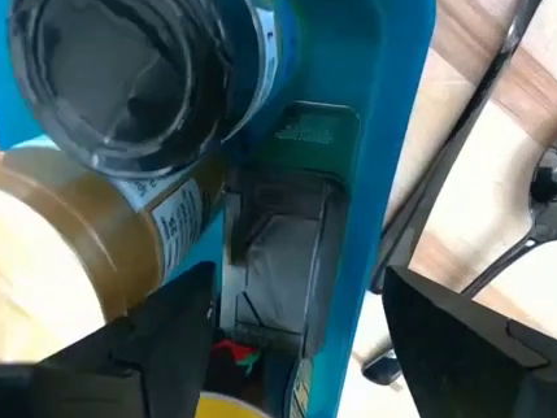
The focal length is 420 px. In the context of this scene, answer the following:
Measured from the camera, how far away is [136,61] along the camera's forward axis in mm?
74

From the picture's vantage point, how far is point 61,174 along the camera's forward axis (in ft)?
0.301

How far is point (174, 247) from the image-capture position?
0.374 feet

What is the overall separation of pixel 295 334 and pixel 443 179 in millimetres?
96

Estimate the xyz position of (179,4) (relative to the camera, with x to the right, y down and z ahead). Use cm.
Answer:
(-1.7, -3.4, 7.0)

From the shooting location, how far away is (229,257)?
12.4 cm

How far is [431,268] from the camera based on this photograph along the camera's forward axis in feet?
0.646

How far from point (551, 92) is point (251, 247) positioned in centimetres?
12.5

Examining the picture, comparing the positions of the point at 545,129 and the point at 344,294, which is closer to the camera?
the point at 344,294

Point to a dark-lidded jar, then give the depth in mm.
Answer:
[126,57], 74 mm

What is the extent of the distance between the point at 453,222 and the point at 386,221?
2.8cm

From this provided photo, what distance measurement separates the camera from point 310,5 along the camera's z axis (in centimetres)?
15.4

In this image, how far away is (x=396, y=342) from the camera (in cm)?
9.7

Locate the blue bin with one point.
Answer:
(392,65)

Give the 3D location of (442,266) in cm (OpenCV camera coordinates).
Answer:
(7.5, 2.6, 19.5)

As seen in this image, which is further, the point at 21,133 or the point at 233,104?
the point at 21,133

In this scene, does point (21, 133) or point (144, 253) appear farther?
point (21, 133)

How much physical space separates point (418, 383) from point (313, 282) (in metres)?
0.042

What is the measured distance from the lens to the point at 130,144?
0.081 metres
